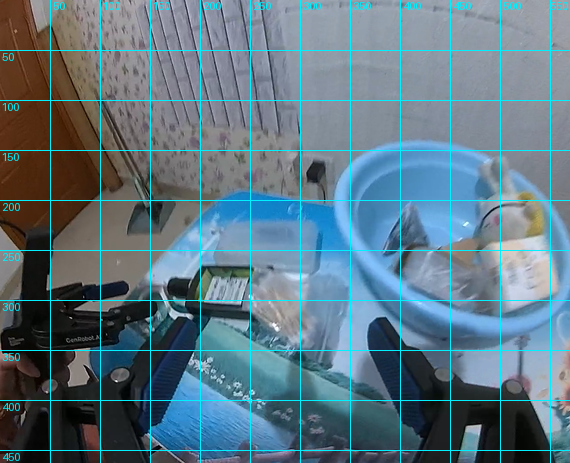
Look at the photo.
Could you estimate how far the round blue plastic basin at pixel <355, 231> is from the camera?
7.9 inches
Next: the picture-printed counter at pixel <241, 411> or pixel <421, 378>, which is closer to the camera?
pixel <421, 378>
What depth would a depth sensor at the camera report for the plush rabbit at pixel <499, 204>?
8.3 inches
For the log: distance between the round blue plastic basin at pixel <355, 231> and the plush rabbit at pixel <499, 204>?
6.7 inches
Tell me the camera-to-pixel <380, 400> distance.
7.2 inches
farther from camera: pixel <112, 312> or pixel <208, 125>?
pixel <208, 125>
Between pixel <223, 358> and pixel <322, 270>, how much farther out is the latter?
2.5 inches
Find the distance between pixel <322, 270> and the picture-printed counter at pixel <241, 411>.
6.8 inches
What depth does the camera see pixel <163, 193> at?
60.6 inches
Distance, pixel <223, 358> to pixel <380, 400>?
5.9 inches
